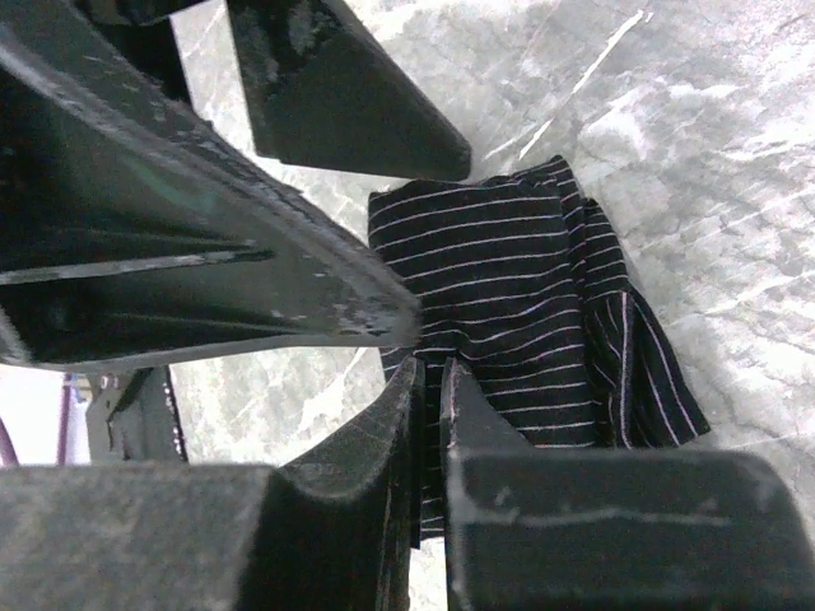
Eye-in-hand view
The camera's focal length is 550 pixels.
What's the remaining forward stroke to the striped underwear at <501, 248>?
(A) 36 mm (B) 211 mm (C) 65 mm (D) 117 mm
A
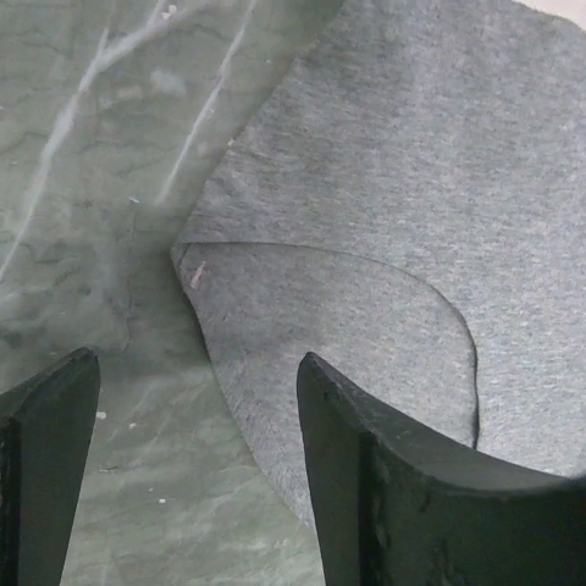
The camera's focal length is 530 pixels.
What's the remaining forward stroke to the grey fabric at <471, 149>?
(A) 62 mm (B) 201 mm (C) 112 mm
A
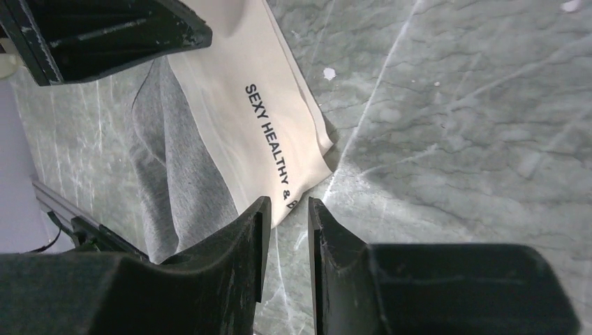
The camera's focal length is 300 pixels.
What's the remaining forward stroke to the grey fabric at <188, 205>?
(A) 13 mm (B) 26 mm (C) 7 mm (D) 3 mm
B
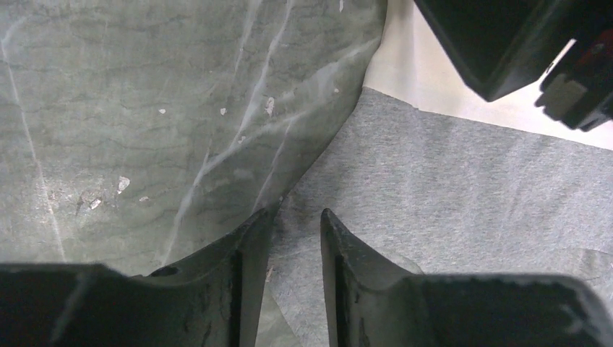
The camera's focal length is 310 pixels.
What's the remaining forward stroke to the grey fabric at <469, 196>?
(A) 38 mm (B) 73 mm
A
